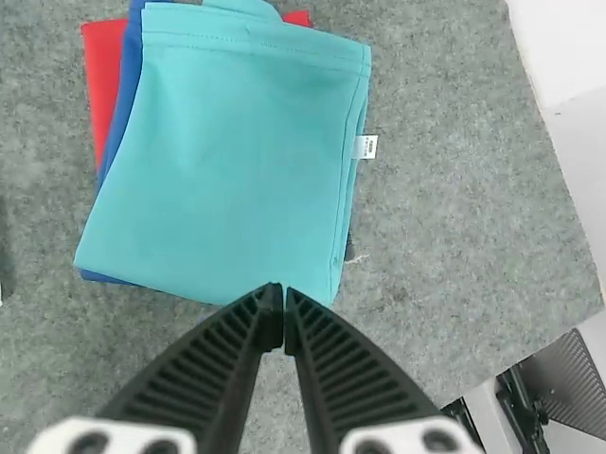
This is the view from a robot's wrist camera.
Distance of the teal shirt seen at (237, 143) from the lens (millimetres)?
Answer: 240 millimetres
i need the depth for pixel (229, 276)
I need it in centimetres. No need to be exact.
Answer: 23 centimetres
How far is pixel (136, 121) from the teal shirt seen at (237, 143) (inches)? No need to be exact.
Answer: 2 inches
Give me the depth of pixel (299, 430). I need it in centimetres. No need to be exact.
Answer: 32 centimetres
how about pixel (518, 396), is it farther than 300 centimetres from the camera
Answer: No
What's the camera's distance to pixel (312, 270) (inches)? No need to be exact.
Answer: 9 inches
